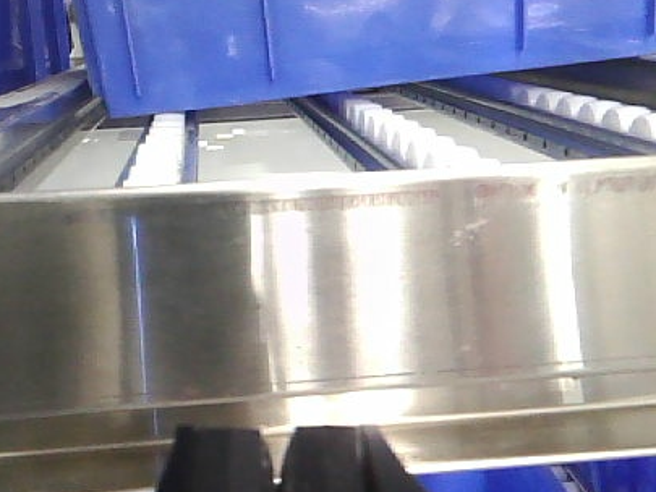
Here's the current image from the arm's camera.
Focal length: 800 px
How far is the white roller track located at (x=399, y=143) from me, looking through this camera?
A: 6 inches B: 11 inches C: 4 inches D: 18 inches
Answer:
D
how about the point at (x=248, y=479), is it farther than 8 inches from the camera
A: No B: Yes
Answer:
A
Let me know the depth of the point at (x=253, y=332).
A: 41 inches B: 4 inches C: 19 inches D: 9 inches
Answer:
D
The point at (x=300, y=81) or the point at (x=300, y=248), which one's closer?
A: the point at (x=300, y=248) B: the point at (x=300, y=81)
Answer:
A
Depth estimate for the point at (x=263, y=272), please.
A: 9 inches B: 5 inches C: 14 inches
Answer:
A
How far off is the point at (x=141, y=470) from whoever took this picture?
A: 9 inches B: 17 inches
Answer:
A
Depth of the point at (x=169, y=374) from the viewer?
A: 4 inches B: 9 inches
Answer:
B
What's the 3D distance the point at (x=141, y=470) to the white roller track located at (x=399, y=143)?
A: 11 inches B: 24 inches
Answer:
A
